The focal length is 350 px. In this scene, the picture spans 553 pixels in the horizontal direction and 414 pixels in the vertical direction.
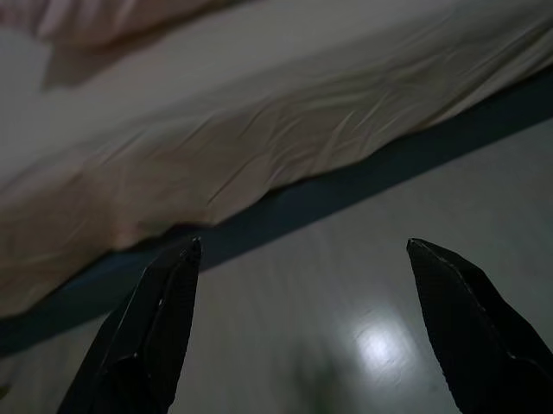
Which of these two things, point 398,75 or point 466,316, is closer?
point 466,316

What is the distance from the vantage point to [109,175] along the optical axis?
17.26 inches

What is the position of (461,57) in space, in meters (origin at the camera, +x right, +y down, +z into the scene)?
(0.250, -0.195, 0.475)

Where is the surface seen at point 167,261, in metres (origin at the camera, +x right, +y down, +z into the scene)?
(-0.028, 0.015, 0.090)

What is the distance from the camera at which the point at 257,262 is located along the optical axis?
812 millimetres

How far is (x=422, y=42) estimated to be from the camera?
441 mm

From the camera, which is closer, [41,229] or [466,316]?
[466,316]

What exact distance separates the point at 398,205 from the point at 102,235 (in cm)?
59.1

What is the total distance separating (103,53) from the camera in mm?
463

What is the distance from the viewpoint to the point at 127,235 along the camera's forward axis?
54.6 centimetres

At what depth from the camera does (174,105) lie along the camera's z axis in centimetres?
41.6

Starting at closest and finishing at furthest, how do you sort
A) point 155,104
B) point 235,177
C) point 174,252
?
point 174,252 → point 155,104 → point 235,177

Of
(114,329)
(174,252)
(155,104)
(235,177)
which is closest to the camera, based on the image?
(114,329)

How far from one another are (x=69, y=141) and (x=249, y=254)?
0.482 metres

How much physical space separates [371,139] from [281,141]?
15.1 centimetres

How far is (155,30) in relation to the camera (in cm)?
46.0

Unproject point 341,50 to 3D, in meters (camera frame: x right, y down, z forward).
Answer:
(0.079, -0.182, 0.423)

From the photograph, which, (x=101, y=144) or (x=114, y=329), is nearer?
(x=114, y=329)

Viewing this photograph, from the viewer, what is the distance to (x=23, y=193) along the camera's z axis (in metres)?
0.430

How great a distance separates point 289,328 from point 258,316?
74mm

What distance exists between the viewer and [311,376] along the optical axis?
69.0cm

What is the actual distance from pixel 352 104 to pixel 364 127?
54 mm

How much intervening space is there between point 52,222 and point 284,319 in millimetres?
473
